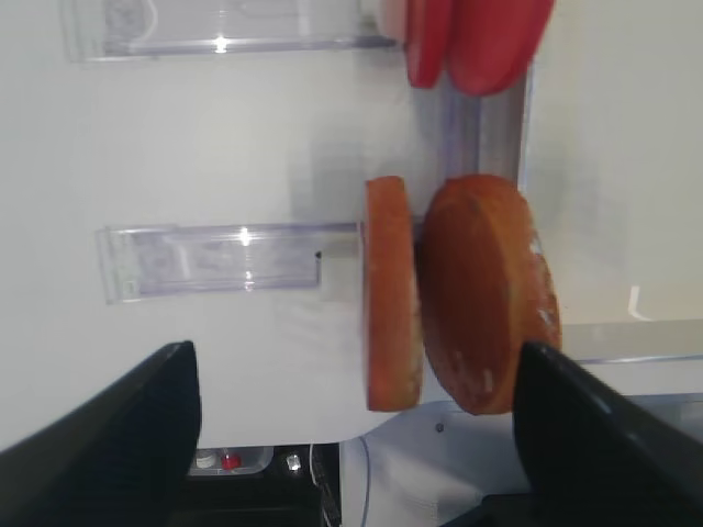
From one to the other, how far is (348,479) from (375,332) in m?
0.441

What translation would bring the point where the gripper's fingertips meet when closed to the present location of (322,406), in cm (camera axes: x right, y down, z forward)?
(-1.8, 6.4, 17.5)

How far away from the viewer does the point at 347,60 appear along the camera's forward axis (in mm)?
250

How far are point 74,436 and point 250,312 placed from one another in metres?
0.202

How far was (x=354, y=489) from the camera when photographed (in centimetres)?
56.8

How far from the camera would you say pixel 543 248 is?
0.275 metres

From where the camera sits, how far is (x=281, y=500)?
316 millimetres

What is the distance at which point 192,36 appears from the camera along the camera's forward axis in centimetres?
24.6

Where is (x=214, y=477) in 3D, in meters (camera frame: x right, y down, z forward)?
(-0.083, 0.144, 0.327)

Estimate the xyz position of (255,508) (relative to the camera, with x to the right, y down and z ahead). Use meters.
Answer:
(-0.056, 0.156, 0.312)

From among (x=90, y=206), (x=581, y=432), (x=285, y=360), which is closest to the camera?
(x=581, y=432)

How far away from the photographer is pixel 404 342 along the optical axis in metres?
0.180

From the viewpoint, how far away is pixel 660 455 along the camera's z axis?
73 millimetres

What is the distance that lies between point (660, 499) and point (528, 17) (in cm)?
15.0

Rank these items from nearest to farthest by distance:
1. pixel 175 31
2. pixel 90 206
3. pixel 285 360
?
pixel 175 31 < pixel 90 206 < pixel 285 360

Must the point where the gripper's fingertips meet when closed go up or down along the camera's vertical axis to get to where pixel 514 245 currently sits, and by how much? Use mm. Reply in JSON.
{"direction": "up", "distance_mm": 26}

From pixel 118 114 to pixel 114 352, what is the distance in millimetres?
123

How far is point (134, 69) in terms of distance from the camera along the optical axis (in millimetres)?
249

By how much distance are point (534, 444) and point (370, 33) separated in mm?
196

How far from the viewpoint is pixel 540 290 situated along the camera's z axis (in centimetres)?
18.2

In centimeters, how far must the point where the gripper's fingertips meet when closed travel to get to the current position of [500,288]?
8.1

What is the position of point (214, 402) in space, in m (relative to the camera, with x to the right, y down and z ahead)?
(-0.075, 0.089, 0.294)

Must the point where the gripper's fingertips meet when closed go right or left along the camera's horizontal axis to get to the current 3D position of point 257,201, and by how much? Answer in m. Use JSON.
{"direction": "left", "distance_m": 0.048}

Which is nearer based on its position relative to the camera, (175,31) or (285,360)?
(175,31)

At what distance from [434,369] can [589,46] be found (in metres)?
0.166

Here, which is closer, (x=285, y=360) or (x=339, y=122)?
(x=339, y=122)
